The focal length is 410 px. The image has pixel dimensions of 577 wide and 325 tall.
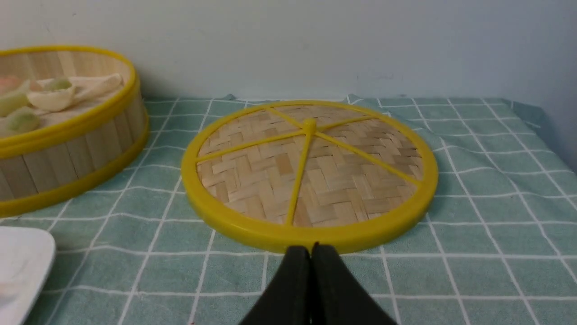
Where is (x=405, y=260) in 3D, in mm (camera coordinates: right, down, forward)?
(87, 73, 331)

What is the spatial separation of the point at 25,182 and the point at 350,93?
40.1 centimetres

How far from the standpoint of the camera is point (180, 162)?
44.1cm

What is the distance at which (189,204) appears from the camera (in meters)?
0.39

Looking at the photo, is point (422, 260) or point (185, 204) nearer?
point (422, 260)

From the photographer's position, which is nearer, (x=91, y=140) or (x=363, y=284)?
(x=363, y=284)

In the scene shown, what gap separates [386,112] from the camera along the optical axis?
0.54 metres

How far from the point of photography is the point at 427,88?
1.895 ft

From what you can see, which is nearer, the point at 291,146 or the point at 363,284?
the point at 363,284

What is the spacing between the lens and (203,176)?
392mm

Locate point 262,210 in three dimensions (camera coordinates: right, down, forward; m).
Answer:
(-0.030, 0.035, 0.348)

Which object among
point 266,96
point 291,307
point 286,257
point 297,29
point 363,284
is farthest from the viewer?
point 266,96

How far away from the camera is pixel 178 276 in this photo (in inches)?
12.38

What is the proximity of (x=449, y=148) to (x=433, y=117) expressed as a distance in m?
0.08

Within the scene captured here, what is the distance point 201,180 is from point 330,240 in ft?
0.46

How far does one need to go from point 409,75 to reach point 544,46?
0.18 m

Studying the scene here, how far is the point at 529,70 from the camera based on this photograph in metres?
0.56

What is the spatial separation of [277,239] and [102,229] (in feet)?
0.51

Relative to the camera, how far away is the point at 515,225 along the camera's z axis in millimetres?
366

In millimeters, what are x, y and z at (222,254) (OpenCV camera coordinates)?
(-61, 69, 333)

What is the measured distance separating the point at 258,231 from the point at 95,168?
187mm

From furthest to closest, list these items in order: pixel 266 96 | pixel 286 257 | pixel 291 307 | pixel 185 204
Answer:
pixel 266 96 → pixel 185 204 → pixel 286 257 → pixel 291 307

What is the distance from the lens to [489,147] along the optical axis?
1.551ft
